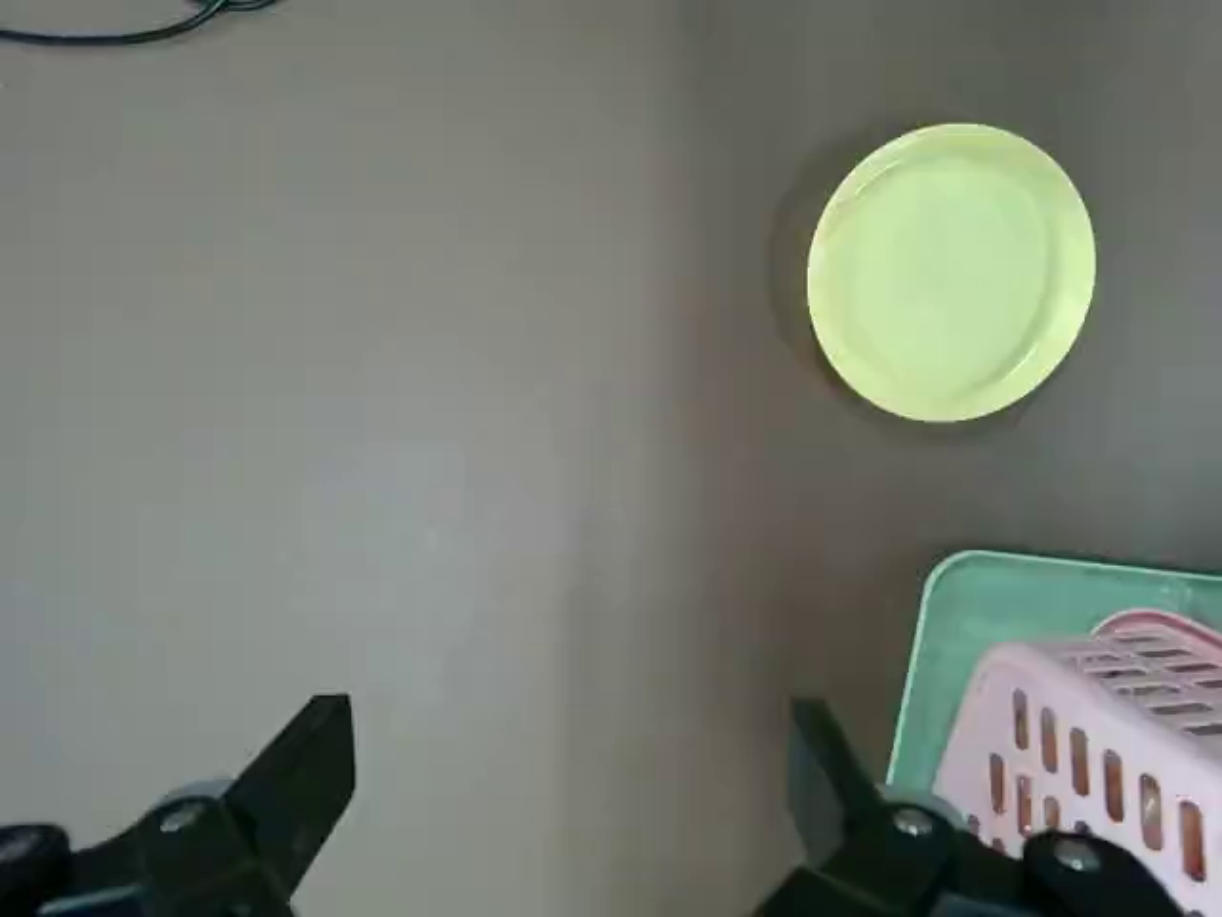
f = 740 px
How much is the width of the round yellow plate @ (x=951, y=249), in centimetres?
18.7
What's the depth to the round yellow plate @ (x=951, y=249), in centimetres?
48.4
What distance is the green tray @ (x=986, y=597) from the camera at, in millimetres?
523
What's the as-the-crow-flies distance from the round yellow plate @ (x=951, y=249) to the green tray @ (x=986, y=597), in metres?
0.242
